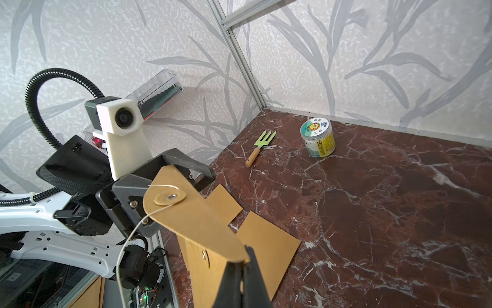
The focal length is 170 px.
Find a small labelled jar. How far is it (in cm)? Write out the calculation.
Pixel: (316, 132)
Edges: (304, 140), (332, 134)
Apparent size = sqrt((332 - 304)^2 + (140 - 134)^2) = 29 px
Actual size ≈ 7.8 cm
Distance = focal length * actual size / apparent size = 170 * 7.8 / 29 = 45.7 cm
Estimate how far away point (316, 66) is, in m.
0.562
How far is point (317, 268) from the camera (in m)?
0.363
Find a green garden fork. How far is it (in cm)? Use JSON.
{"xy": [260, 142], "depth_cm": 71.4}
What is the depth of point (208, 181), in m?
0.201
